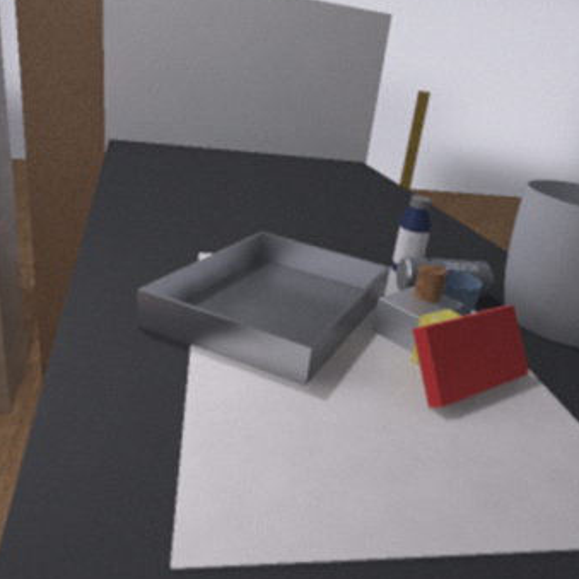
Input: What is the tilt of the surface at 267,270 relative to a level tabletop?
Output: 1°
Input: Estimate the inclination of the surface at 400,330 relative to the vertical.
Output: 0°
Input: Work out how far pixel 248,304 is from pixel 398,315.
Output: 187 mm
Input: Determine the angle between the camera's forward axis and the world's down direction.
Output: 66°
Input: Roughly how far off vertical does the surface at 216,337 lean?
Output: 0°
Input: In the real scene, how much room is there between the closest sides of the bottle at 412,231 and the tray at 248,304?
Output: 99 mm
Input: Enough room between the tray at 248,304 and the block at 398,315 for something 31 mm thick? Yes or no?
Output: no
